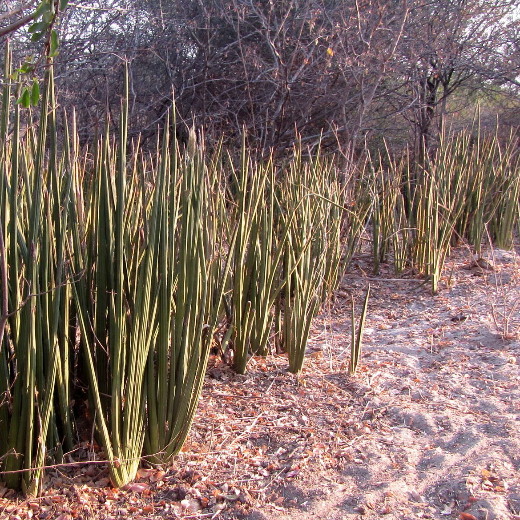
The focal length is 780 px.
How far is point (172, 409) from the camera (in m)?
2.884
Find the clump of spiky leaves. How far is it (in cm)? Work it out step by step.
Position in the image: (182, 298)
Edge pixels: (166, 462), (193, 147)
Span in the image = sqrt((193 - 166)**2 + (462 - 147)**2) = 316 px
Physical span ~ 115.0 cm
Distance from the camera = focal length * physical span / span in the image = 780 * 115.0 / 316 = 283.9 cm
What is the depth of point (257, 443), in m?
3.174
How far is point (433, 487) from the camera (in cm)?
280.5
